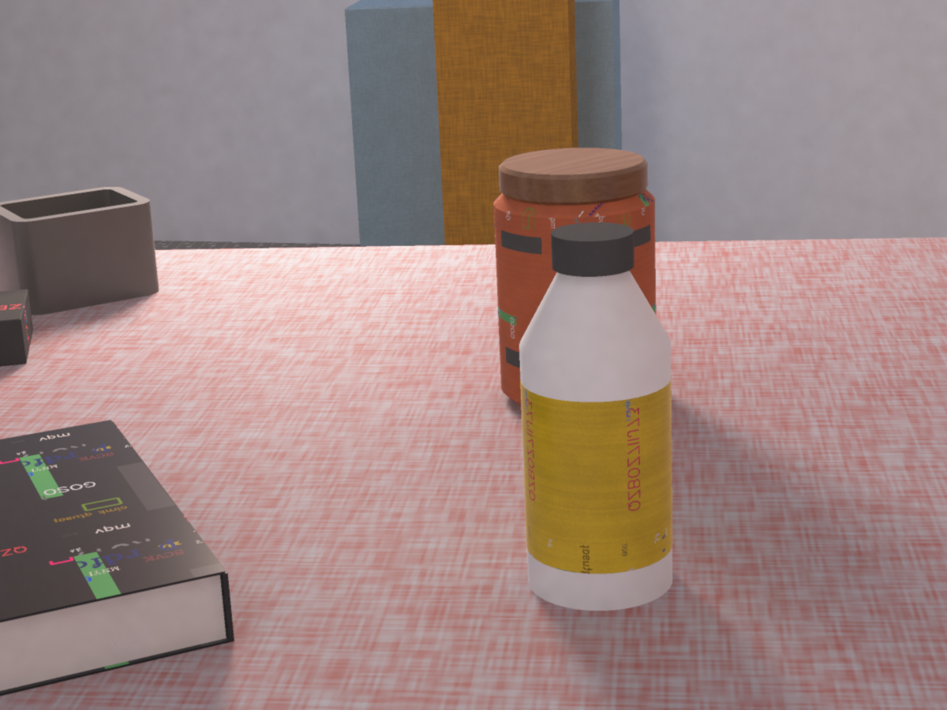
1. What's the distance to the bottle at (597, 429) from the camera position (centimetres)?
59.2 centimeters
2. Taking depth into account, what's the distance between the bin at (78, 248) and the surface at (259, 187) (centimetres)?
338.6 centimeters
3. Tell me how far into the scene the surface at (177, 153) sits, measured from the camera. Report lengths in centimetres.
442.7 centimeters
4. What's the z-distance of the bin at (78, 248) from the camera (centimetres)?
104.8 centimeters
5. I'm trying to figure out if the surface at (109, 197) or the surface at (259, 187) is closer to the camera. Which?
The surface at (109, 197)
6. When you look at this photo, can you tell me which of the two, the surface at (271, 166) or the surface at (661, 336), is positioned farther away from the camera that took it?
The surface at (271, 166)
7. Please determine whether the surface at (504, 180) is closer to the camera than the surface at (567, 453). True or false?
False
